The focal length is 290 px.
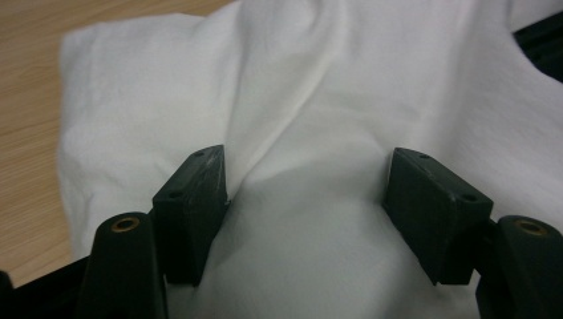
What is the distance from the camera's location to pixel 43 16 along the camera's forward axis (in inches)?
10.83

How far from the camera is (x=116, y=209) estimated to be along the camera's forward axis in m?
0.12

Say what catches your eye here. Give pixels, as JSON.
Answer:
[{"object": "cloth", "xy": [306, 200]}]

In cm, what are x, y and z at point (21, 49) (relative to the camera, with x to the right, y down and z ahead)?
(-22.2, -9.4, 24.4)

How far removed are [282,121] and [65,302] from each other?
0.11 metres

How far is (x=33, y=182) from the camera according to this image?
6.56 inches

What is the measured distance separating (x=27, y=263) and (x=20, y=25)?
0.25 m

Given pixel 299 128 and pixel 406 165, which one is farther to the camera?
pixel 299 128

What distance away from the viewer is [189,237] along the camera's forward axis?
0.07m

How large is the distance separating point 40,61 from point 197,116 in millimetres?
179

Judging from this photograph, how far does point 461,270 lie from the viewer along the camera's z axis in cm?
7.2

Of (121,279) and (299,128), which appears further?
(299,128)

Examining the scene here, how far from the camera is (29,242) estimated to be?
14.7 centimetres

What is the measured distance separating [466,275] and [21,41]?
0.35 m

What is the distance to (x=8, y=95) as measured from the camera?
212 mm

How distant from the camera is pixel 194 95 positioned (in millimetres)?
161

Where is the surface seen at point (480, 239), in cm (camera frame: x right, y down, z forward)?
(4.8, 2.0, 7.0)

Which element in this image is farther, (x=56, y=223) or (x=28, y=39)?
(x=28, y=39)
